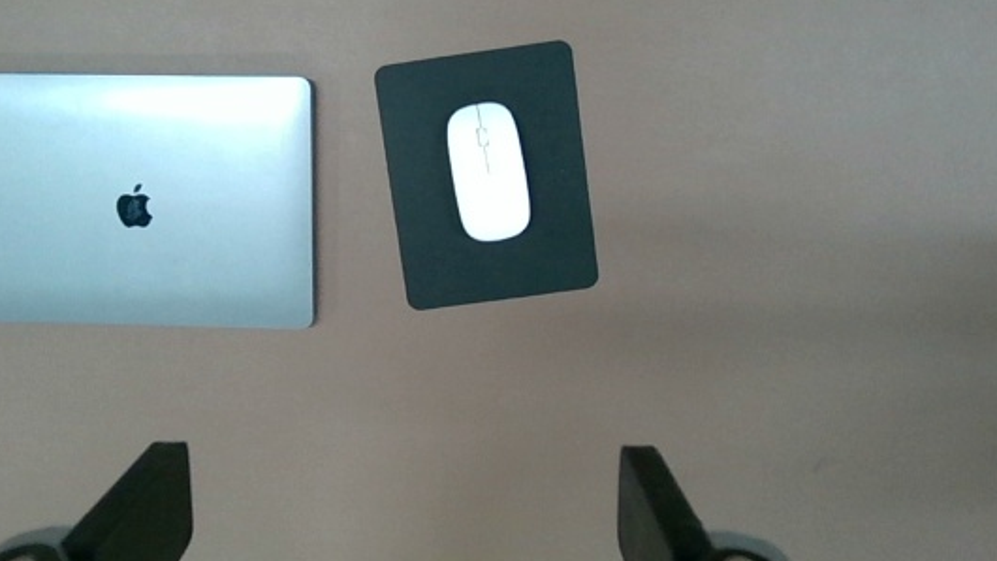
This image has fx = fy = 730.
To drag a cursor across this photo from the silver laptop to the white mouse, which way would you move the mouse, left or right? -> Right.
Which would a vertical shutter slit moving right-to-left across the frame expose last, the white mouse or the silver laptop? -> The silver laptop.
If claim one is that the silver laptop is narrower than the white mouse and claim two is that the silver laptop is wider than the white mouse, which is accurate, claim two or claim one? -> Claim two.
If a gripper is opened to exactly fit the white mouse and then used on the silver laptop, would the opening be too wide or too narrow? -> Too narrow.
